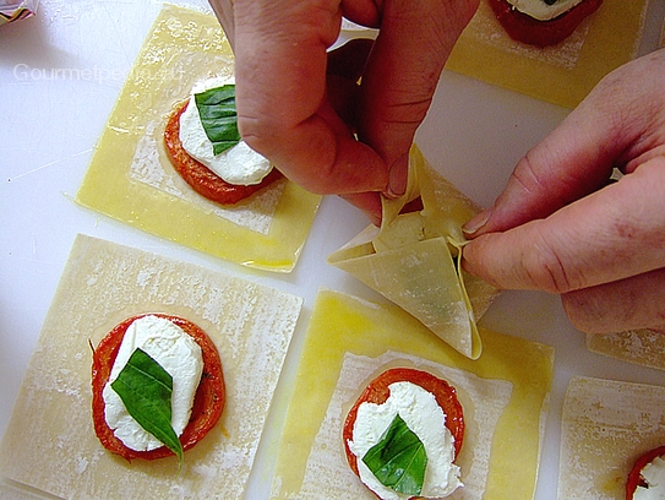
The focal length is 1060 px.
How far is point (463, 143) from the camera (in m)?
0.446
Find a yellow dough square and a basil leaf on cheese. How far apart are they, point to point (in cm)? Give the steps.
Yellow dough square: pixel (152, 174), depth ≈ 43.4 cm
Basil leaf on cheese: pixel (148, 397), depth ≈ 40.5 cm
Offset across the image ≈ 8.7 cm
Depth offset = 43.4 - 40.5 = 2.9 cm
Straight-line distance = sqrt(offset across the image^2 + depth offset^2) = sqrt(8.7^2 + 2.9^2) = 9.2 cm
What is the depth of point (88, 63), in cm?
45.2
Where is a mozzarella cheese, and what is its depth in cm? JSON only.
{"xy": [172, 362], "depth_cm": 41.1}
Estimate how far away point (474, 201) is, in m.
0.441
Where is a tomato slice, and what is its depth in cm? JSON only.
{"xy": [201, 401], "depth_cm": 41.8}
